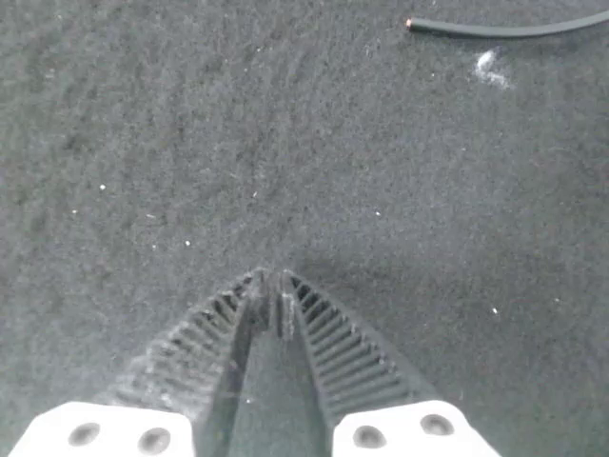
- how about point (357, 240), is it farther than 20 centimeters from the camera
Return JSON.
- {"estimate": false}
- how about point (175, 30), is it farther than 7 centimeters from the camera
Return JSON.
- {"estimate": true}
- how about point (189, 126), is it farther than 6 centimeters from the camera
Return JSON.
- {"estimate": true}
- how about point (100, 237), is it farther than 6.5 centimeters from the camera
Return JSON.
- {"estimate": true}
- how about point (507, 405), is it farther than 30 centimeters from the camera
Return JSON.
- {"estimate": false}
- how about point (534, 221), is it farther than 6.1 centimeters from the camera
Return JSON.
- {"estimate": true}
